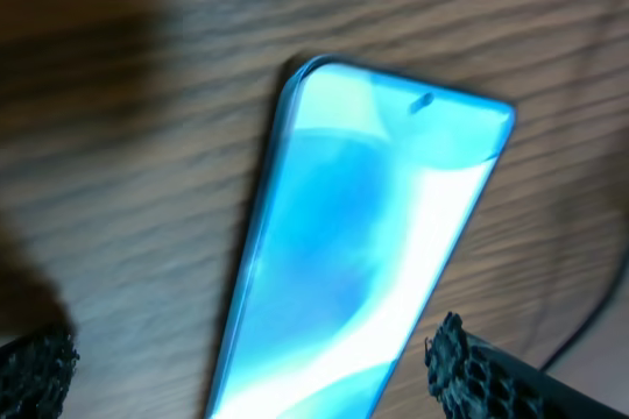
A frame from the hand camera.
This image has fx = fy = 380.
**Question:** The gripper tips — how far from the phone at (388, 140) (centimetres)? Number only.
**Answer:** 6.2

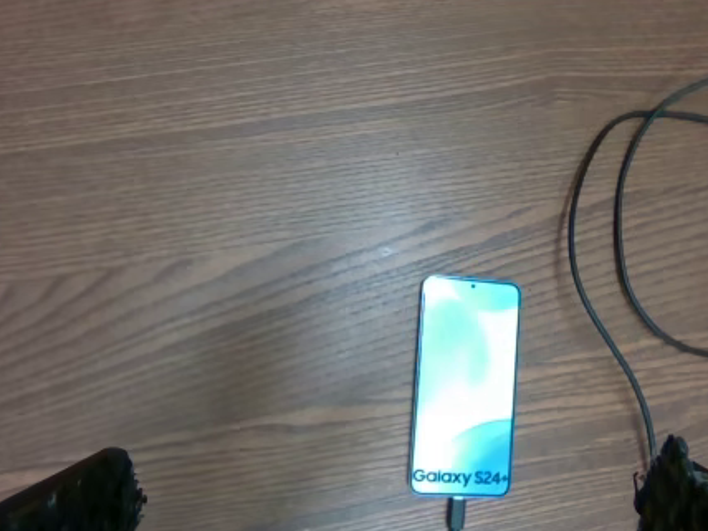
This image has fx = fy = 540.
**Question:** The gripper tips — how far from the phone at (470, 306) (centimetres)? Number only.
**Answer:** 30.9

